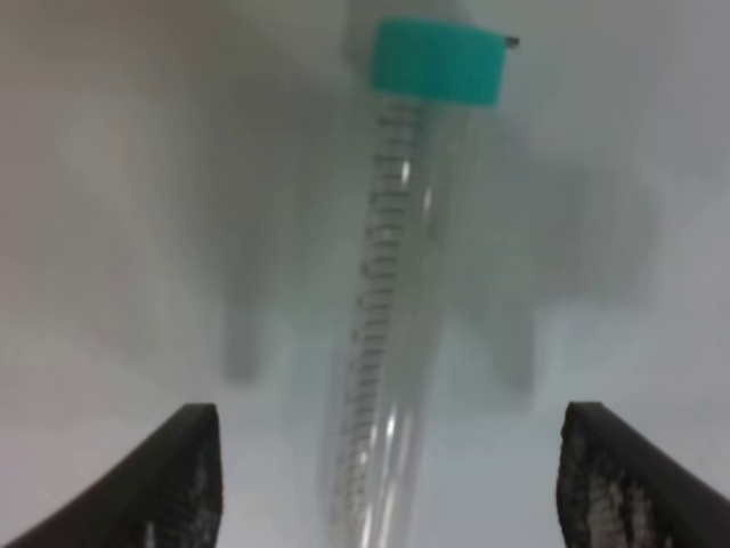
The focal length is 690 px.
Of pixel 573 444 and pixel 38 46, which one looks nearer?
pixel 573 444

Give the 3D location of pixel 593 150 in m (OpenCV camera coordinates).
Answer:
(0.042, -0.023, 0.131)

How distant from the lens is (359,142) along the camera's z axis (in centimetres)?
12.8

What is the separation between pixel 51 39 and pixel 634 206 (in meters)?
0.110

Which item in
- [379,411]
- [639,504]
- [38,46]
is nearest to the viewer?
[639,504]

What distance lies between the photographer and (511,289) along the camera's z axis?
0.137 m

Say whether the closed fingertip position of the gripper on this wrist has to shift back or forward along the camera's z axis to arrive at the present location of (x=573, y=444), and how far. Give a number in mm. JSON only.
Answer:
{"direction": "back", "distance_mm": 20}

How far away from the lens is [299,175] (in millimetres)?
129

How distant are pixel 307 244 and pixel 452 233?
28 mm

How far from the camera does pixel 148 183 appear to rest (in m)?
0.128

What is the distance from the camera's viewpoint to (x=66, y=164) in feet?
0.414

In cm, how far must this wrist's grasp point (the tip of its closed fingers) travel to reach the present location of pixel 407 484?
3.1

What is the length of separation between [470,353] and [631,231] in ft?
0.128

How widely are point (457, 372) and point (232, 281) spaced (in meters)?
0.049

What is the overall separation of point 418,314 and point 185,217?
0.048 meters

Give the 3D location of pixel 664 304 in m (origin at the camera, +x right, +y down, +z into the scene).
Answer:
(0.059, 0.006, 0.139)

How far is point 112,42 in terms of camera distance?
0.121m

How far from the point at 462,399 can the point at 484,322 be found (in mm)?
17

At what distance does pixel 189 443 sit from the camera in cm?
10.1

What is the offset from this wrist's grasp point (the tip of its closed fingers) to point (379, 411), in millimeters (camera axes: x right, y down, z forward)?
(0, -2, 22)

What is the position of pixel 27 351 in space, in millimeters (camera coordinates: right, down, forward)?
(-65, 15, 135)

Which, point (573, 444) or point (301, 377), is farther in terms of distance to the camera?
point (301, 377)

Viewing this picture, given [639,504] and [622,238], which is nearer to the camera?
[639,504]

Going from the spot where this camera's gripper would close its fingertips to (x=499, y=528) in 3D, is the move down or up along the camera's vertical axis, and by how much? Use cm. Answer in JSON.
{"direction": "down", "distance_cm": 2.5}

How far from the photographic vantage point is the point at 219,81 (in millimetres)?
124

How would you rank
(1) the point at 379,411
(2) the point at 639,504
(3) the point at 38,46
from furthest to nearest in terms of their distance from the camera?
(1) the point at 379,411, (3) the point at 38,46, (2) the point at 639,504

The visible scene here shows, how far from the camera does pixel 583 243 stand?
13.5 cm
